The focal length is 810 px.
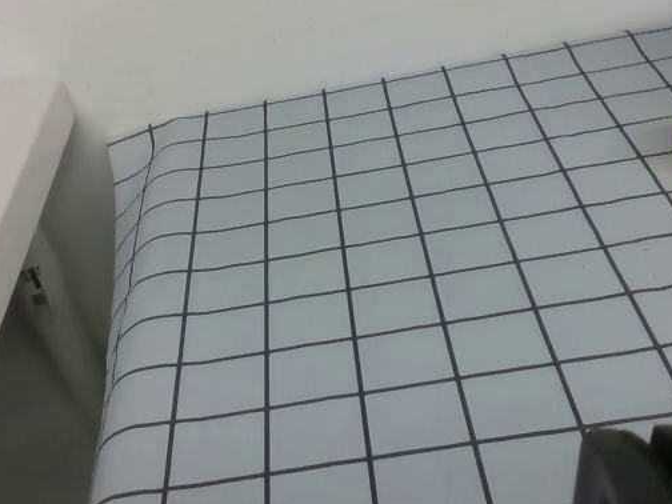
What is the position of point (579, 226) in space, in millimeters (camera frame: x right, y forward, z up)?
(151, 509, 16)

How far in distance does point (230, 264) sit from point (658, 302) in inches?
10.32

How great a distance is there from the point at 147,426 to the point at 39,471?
42.0 centimetres

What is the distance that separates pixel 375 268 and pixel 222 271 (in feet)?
0.335

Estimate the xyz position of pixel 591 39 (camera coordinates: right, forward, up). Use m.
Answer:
(0.212, 0.687, 0.177)

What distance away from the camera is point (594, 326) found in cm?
44.1

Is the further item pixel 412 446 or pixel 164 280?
pixel 164 280

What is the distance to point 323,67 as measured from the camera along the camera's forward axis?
0.687 m

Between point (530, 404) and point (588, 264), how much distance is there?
4.49 inches

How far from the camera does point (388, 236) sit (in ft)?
1.749

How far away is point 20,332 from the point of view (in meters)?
0.718

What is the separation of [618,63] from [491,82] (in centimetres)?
9.9

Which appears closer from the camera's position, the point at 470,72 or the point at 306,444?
the point at 306,444

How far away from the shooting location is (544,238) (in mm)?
506

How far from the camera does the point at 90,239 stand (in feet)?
2.494

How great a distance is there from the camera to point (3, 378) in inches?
29.05

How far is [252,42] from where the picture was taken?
2.199 feet

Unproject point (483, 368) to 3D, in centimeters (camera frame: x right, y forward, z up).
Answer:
(7.8, 42.9, -6.2)

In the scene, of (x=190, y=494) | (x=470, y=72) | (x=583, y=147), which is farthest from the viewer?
(x=470, y=72)

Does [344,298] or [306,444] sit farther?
[344,298]

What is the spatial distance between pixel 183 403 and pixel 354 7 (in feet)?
1.203

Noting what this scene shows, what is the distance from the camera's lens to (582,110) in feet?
2.013

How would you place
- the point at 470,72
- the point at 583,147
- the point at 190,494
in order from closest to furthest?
the point at 190,494, the point at 583,147, the point at 470,72
